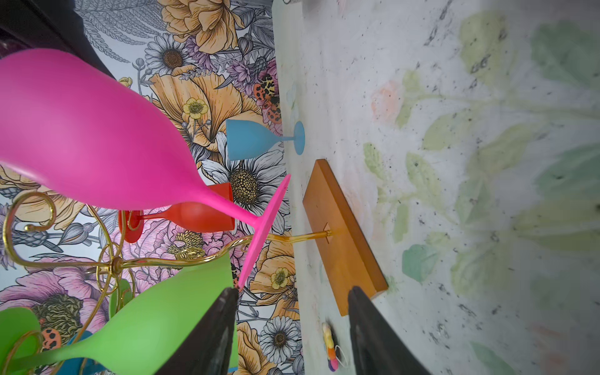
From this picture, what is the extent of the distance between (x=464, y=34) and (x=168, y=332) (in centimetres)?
30.4

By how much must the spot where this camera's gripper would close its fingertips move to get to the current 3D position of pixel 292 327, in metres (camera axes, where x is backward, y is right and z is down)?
(-0.566, 0.002, 0.378)

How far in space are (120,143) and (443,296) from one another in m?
0.27

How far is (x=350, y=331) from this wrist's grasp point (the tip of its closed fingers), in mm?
31

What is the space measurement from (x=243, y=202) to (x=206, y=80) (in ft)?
1.17

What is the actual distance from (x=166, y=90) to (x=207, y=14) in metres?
0.26

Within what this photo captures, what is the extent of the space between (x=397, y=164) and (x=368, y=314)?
0.603 ft

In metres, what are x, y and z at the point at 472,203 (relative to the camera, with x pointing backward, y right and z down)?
(-0.161, 0.138, 0.017)

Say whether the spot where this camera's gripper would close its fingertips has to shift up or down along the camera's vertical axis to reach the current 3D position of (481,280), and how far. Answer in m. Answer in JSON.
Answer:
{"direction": "down", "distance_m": 0.020}

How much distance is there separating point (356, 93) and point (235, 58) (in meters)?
0.52

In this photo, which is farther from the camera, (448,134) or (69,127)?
(448,134)

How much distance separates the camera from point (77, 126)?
11.2cm

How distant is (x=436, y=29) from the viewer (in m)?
0.18

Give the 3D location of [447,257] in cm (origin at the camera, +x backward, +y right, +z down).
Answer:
(-18.3, 13.5, 6.3)

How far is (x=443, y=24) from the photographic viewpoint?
0.17 meters

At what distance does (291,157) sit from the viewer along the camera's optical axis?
1.888 feet

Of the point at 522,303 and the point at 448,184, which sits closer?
the point at 522,303

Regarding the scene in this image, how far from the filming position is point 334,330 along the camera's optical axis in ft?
1.32

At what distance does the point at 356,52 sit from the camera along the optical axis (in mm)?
281

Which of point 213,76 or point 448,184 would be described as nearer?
point 448,184

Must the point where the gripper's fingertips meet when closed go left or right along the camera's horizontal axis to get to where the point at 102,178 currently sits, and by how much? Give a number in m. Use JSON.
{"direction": "left", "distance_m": 0.107}

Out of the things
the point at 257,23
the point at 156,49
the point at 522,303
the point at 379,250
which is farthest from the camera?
the point at 257,23

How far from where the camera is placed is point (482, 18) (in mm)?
147

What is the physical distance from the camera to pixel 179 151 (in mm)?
139

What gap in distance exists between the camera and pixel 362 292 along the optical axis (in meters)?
0.09

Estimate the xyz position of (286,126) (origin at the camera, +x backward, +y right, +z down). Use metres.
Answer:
(-0.600, -0.017, -0.144)

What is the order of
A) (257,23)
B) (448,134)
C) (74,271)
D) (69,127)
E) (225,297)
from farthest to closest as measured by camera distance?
(257,23) > (74,271) > (448,134) > (69,127) > (225,297)
